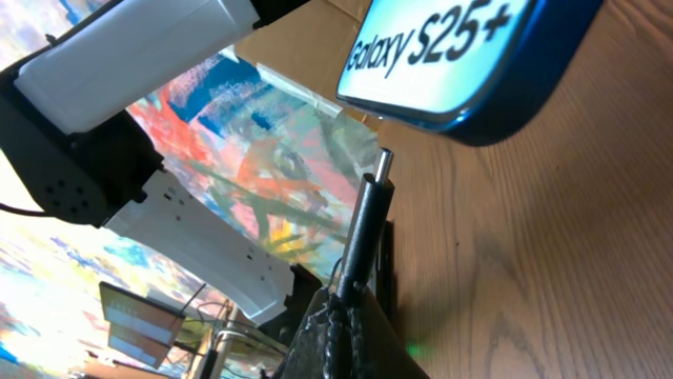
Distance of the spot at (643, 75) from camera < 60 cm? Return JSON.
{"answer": true}

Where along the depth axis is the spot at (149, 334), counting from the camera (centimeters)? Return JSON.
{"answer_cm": 178.6}

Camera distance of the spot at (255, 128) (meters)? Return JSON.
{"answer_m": 0.982}

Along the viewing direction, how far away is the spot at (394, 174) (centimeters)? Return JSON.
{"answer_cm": 66.3}

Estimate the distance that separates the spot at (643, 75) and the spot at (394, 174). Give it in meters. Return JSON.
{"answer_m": 0.405}

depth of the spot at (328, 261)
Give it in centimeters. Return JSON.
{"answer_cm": 139.1}

